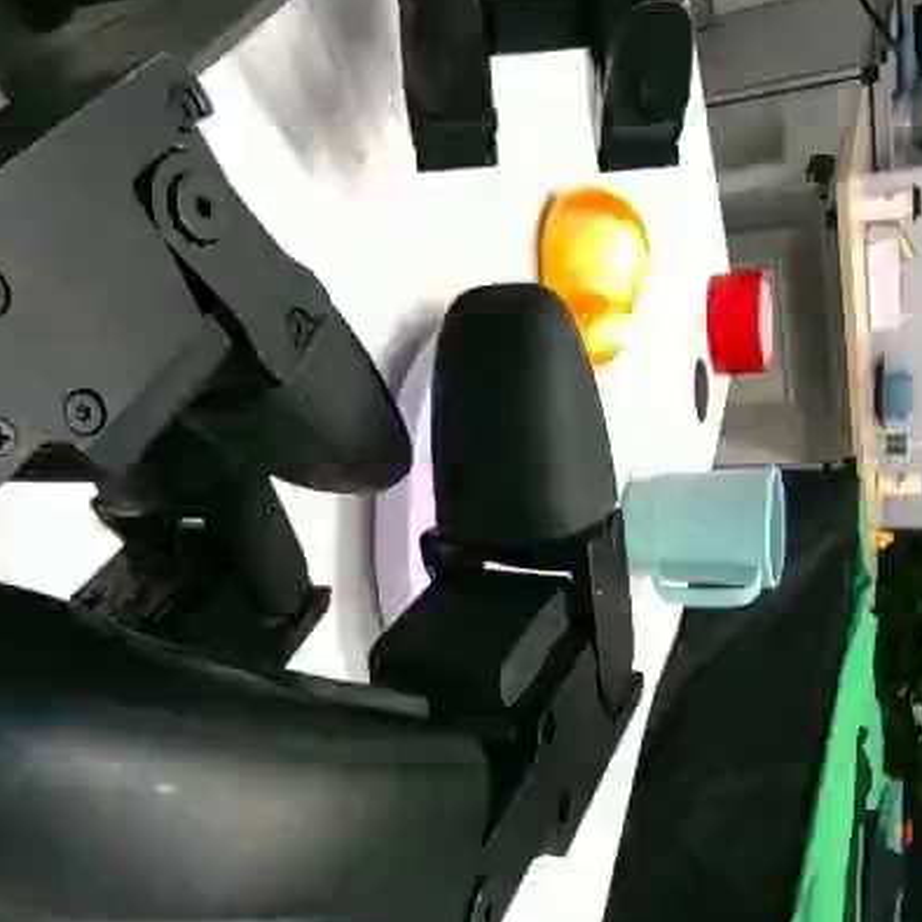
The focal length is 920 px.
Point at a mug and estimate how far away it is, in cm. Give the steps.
Pixel: (705, 532)
Endpoints: (702, 472), (710, 606)
Apparent size = √((710 − 702)² + (606 − 472)²) = 134 px
Actual size ≈ 8.8 cm
Distance = focal length × actual size / apparent size = 920 × 8.8 / 134 = 60.4 cm
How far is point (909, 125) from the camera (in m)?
2.054
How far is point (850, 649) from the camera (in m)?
1.057
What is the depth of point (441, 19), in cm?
24.5
